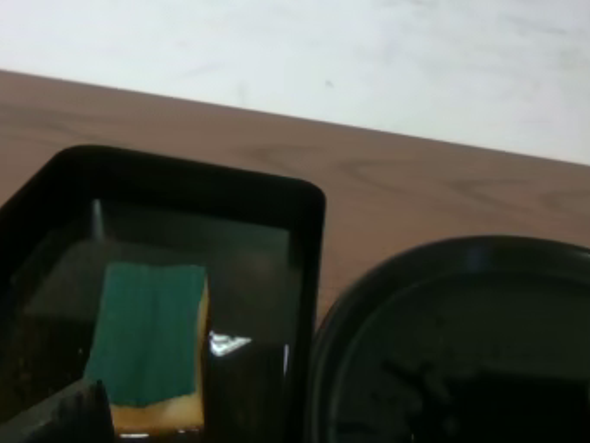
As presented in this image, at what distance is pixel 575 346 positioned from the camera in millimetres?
355

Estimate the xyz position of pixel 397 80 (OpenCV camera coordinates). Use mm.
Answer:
(109, -149, 587)

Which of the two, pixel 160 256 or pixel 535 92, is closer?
pixel 160 256

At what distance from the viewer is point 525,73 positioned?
57.0 cm

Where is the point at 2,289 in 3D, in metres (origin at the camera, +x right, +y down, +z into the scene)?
(-0.166, 0.039, 0.336)

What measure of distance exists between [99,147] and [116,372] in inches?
7.75

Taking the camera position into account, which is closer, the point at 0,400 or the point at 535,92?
the point at 0,400

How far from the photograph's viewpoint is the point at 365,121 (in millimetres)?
615

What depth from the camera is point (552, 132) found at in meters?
0.602

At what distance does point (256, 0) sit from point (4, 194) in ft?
0.966

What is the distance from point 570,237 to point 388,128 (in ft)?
0.756

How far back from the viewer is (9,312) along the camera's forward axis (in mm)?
321

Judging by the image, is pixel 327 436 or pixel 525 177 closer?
pixel 327 436

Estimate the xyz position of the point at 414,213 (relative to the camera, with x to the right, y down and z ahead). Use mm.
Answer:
(102, -7, 473)

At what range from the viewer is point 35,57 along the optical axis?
0.607 meters

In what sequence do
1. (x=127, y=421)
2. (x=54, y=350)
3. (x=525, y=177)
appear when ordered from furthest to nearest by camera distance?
(x=525, y=177) → (x=54, y=350) → (x=127, y=421)

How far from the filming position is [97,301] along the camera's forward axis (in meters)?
0.336

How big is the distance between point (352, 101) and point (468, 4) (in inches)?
6.00

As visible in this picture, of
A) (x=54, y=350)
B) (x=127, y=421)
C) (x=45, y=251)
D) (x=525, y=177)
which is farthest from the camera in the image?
(x=525, y=177)

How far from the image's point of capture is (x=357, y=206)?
0.469 metres

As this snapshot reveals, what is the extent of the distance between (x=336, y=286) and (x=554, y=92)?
14.45 inches

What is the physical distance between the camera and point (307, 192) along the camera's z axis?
40.5 centimetres

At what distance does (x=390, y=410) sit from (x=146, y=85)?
45.4cm
